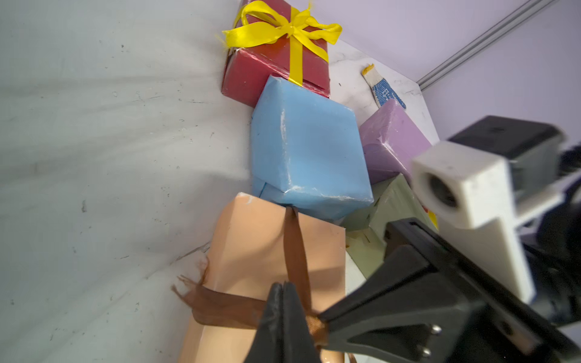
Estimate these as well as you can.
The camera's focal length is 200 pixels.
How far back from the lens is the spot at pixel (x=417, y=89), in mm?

705

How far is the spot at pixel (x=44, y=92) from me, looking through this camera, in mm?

182

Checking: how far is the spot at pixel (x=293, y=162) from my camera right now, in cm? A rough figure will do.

20

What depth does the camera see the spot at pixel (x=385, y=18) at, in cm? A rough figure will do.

53

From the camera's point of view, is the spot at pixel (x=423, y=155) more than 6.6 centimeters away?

Yep

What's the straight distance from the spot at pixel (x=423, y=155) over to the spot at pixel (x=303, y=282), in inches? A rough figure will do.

5

